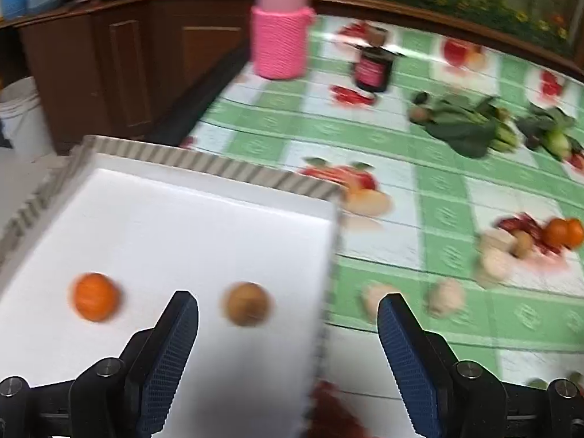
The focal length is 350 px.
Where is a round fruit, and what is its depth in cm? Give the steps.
Position in the image: (245, 304)
Edge pixels: (222, 304), (272, 304)
Size in pixels = 272 - 222 = 50 px
Real size ≈ 3.1 cm
Distance = focal length · real size / size in pixels = 350 · 3.1 / 50 = 21.7 cm
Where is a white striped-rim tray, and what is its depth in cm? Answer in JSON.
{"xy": [201, 165], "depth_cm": 27.8}
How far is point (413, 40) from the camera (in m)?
0.545
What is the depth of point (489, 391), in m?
0.065
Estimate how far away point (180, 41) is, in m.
1.262
